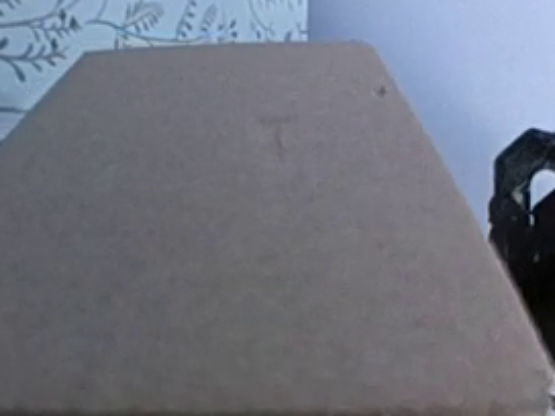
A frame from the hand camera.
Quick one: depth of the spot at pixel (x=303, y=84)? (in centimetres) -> approximately 10.7 centimetres
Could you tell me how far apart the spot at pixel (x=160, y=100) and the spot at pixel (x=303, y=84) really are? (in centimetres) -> approximately 2.3 centimetres
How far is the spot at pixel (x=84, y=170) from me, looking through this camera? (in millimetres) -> approximately 78 millimetres
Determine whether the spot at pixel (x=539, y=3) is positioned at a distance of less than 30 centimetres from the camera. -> no
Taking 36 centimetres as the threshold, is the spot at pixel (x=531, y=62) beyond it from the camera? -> yes
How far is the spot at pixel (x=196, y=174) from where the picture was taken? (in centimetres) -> approximately 7.6 centimetres
